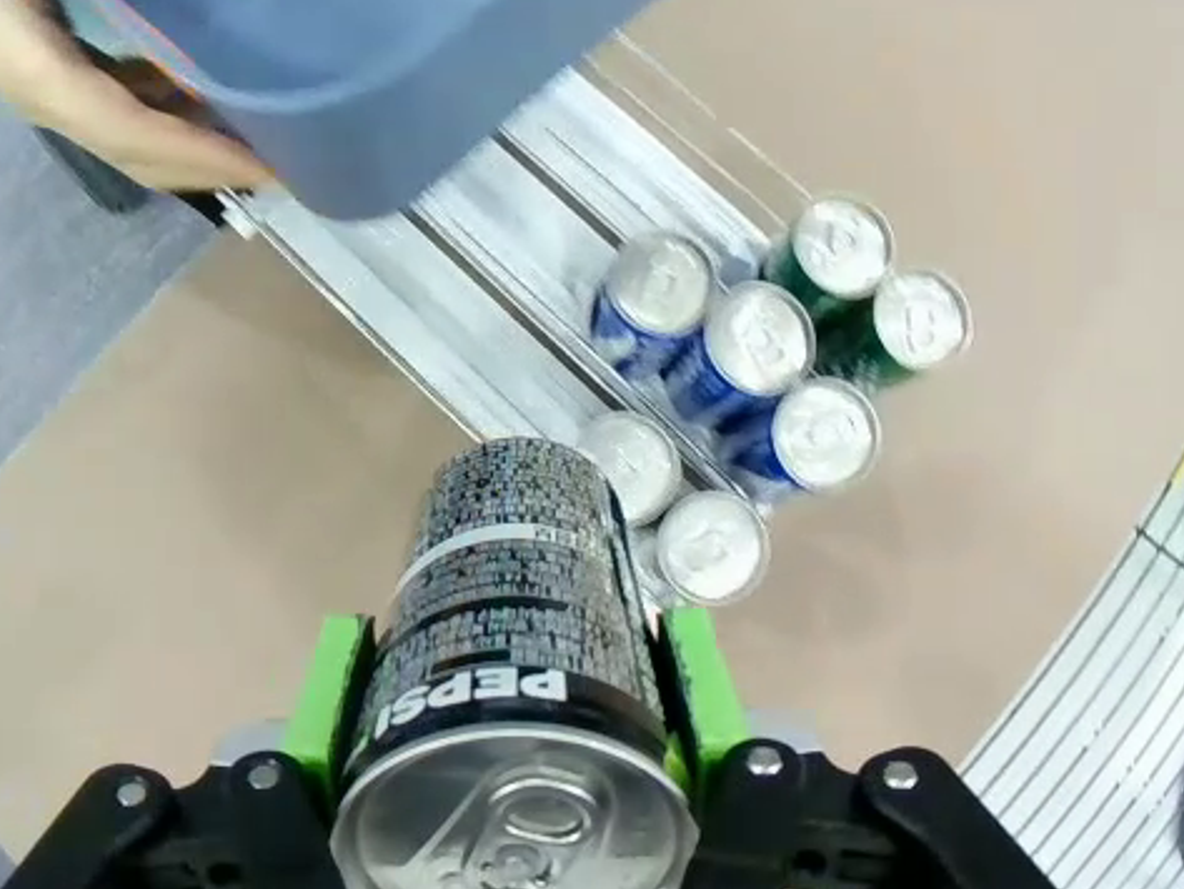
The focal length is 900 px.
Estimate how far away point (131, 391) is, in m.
0.554
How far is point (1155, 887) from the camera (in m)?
0.592
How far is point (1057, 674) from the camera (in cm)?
63.0
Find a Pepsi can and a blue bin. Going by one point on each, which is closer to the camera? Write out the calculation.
Pepsi can: pixel (652, 299), depth: about 41.4 cm
Blue bin: pixel (369, 18), depth: about 31.0 cm
Comparison: 31.0 < 41.4
Closer: blue bin
